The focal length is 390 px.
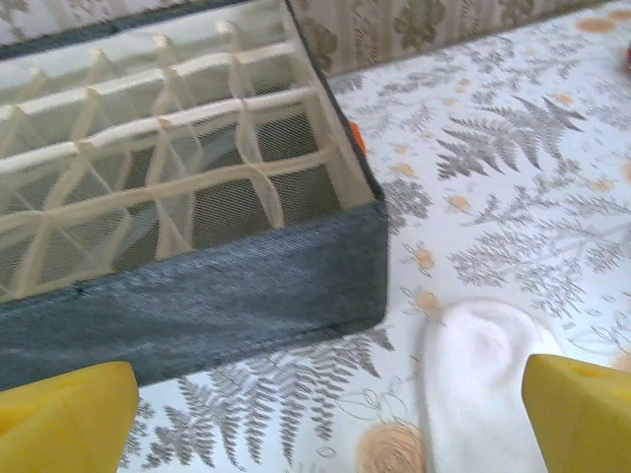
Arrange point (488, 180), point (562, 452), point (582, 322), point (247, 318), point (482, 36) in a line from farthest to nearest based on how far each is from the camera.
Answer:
point (482, 36) > point (488, 180) > point (582, 322) > point (247, 318) > point (562, 452)

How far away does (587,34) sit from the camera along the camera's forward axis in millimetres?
440

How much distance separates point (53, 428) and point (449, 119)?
0.38 meters

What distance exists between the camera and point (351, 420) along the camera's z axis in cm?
21.4

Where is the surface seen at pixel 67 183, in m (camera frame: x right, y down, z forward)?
(-0.161, -0.034, 0.244)

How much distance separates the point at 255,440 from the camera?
0.701 ft

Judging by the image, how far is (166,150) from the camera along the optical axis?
261mm

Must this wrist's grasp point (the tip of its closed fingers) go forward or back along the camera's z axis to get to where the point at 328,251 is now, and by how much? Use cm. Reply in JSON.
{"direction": "forward", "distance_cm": 9.0}

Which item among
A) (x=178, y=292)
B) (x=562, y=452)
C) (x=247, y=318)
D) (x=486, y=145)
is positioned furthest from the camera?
(x=486, y=145)

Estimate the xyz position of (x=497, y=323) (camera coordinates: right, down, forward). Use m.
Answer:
(0.106, 0.052, 0.227)

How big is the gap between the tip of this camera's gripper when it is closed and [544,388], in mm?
49

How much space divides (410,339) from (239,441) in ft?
0.38

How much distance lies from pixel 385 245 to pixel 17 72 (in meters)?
0.38

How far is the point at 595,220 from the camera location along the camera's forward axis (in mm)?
277

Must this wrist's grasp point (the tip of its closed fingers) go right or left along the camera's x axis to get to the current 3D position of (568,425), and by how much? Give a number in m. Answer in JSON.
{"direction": "right", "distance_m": 0.049}

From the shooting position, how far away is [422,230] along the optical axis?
0.29m

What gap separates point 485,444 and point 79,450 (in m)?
0.19

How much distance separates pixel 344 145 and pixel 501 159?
183mm

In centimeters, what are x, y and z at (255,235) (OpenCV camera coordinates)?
(-2.7, -0.1, 16.6)

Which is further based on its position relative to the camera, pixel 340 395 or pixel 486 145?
pixel 486 145

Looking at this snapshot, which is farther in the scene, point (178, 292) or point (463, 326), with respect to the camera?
point (463, 326)

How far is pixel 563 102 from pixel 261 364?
366 mm

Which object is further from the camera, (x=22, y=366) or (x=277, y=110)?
(x=277, y=110)

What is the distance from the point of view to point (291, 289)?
200mm

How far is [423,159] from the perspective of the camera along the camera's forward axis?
1.121ft

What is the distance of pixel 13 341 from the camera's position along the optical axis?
0.17m

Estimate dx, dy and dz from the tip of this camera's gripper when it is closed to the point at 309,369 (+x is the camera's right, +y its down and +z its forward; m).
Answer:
(-0.008, 0.047, 0.142)
